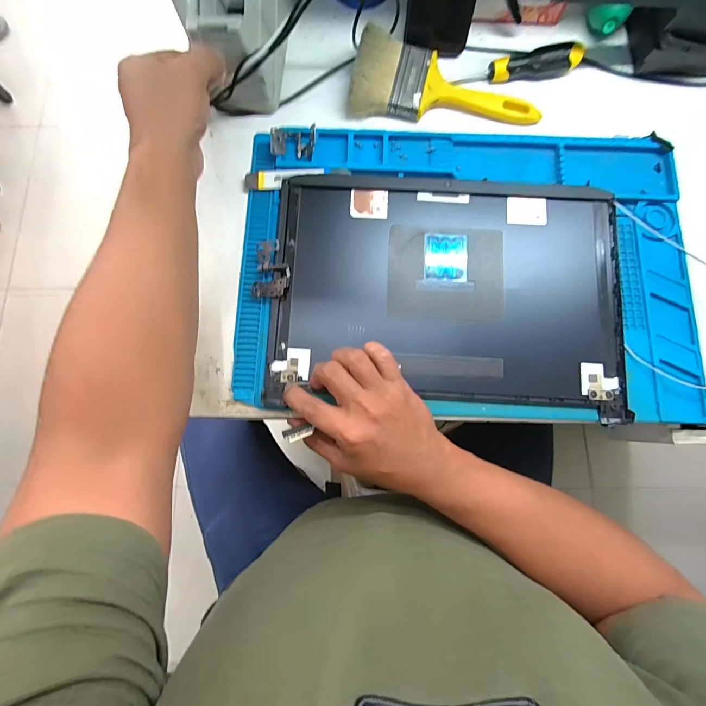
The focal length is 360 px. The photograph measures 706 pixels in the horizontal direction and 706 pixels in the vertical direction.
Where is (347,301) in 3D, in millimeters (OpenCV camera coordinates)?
(-6, -54, 376)

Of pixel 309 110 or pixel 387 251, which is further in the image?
pixel 309 110

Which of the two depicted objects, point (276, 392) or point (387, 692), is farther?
point (276, 392)

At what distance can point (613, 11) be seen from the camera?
423mm

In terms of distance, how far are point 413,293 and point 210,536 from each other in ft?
1.47

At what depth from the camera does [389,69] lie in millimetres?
407

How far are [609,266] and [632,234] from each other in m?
0.06

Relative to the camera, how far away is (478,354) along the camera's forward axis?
0.37 m

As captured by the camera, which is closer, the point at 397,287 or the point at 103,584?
the point at 103,584

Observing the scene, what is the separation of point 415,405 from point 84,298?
271mm

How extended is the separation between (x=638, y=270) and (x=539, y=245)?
11.4 centimetres

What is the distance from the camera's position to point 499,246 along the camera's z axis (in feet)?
1.26

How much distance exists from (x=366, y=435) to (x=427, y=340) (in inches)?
5.05

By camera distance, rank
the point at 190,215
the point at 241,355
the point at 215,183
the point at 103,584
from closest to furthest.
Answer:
the point at 103,584 < the point at 190,215 < the point at 241,355 < the point at 215,183

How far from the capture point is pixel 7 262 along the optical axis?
1.19 meters

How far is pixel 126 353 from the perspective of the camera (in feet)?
0.83

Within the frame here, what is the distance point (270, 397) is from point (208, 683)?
214 mm

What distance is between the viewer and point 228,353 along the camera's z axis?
37.1 centimetres

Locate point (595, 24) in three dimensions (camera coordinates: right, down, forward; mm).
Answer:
(302, -408, 445)

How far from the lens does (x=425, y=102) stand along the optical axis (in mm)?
415

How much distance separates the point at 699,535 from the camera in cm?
107.2

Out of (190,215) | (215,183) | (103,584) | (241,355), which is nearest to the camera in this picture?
(103,584)

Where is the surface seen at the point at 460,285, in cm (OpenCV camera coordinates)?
(11.3, -7.1, 37.8)
